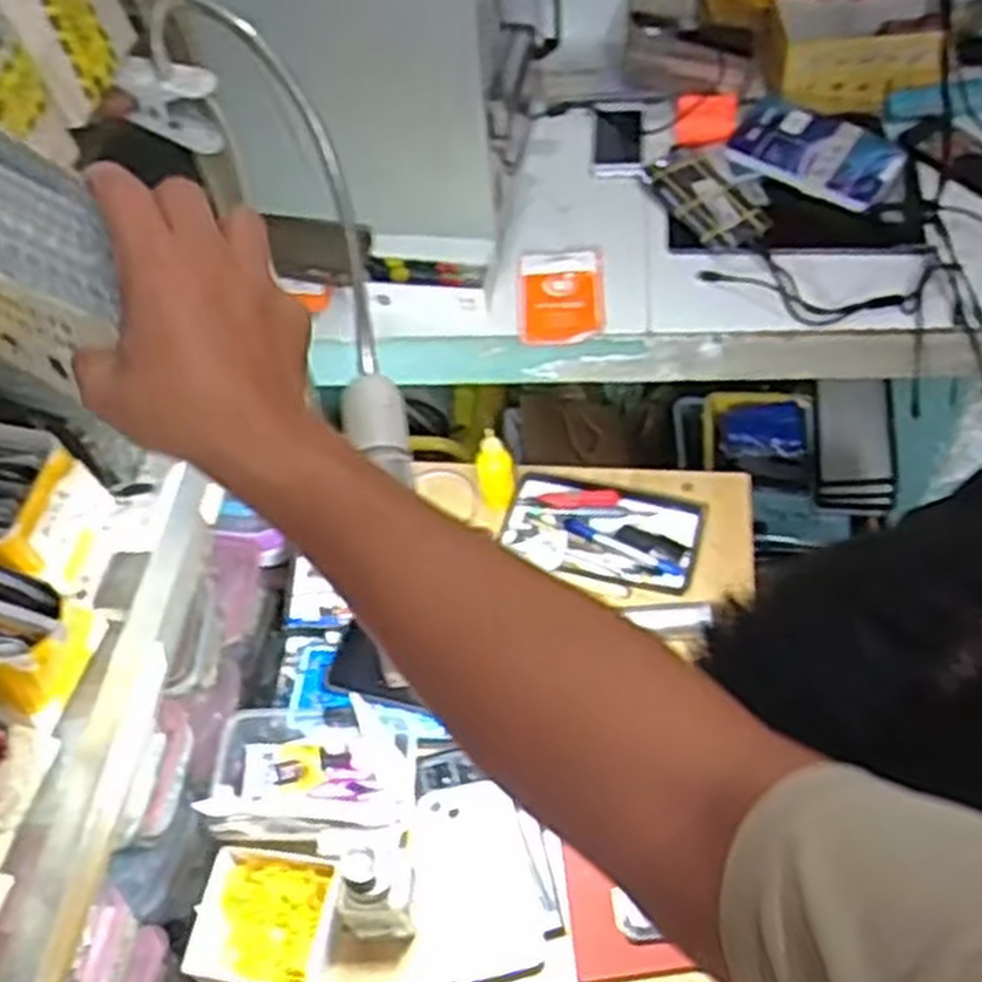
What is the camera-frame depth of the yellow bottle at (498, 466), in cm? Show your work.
Edges: (488, 431), (504, 512)
Actual size across the line of sight ≈ 8.0 cm
Size in the image = √((504 − 488)² + (512 − 431)²) = 83 px
Focal length ≈ 1000 px
Depth = focal length × actual size / size in the image = 1000 × 8.0 / 83 = 96.4 cm
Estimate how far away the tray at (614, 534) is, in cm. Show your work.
Edges: (504, 521), (697, 559)
Actual size across the line of sight ≈ 20.2 cm
Size in the image = √((697 − 504)² + (559 − 521)²) = 197 px
Depth = focal length × actual size / size in the image = 1000 × 20.2 / 197 = 102.5 cm
